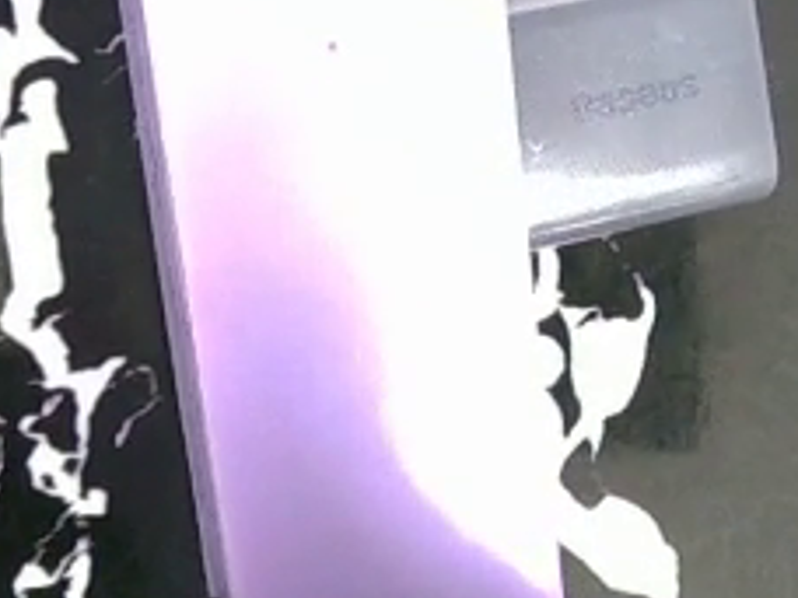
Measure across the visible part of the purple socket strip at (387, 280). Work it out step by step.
Real size ≈ 3.1 cm
Endpoints: (169, 304), (527, 266)
Size in pixels = √((527 − 169)² + (304 − 266)²) = 360 px
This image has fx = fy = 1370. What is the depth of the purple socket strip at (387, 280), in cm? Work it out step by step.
Distance = focal length × real size ÷ size in pixels = 1370 × 3.1 ÷ 360 = 11.8 cm
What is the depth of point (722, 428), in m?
0.21
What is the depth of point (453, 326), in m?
0.12
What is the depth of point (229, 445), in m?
0.12
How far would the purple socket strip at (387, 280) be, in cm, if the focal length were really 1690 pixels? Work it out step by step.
Distance = focal length × real size ÷ size in pixels = 1690 × 3.1 ÷ 360 = 14.6 cm
